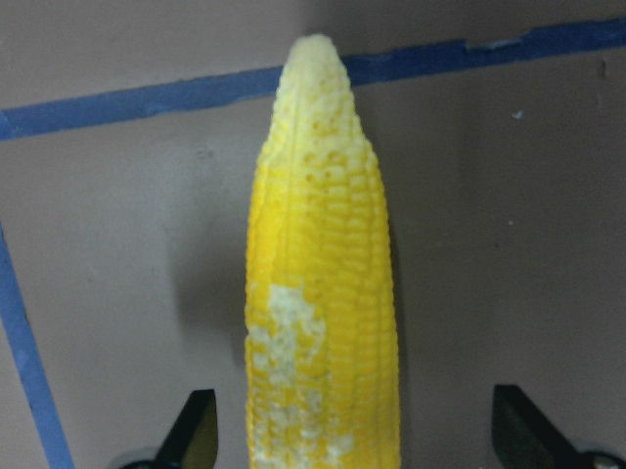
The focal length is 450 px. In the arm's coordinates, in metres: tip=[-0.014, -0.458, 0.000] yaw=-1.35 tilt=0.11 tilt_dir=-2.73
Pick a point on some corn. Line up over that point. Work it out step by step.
Corn: at (323, 409)
Where the gripper would land: (350, 398)
Offset right in the picture ≈ -0.011 m
Offset up in the picture ≈ 0.017 m, after correcting for the viewing angle (in raw pixels, the point is below the landing spot)
Picture right, in the arm's axes = (cos(yaw), sin(yaw)) = (cos(-1.35), sin(-1.35)) = (0.219, -0.976)
Picture up, in the arm's axes = (-sin(yaw), cos(yaw)) = (0.976, 0.219)
Move = offset right × picture right + offset up × picture up = -0.011 × (0.219, -0.976) + 0.017 × (0.976, 0.219) = (0.014, 0.014) m
Target = tip + move = (-0.014, -0.458) + (0.014, 0.014) = (0.000, -0.444) m
Distance to move = √(0.014² + 0.014²) = 0.01980 m
Lined up already (within 0.02 m)? 0.01980 < 0.02, so yes
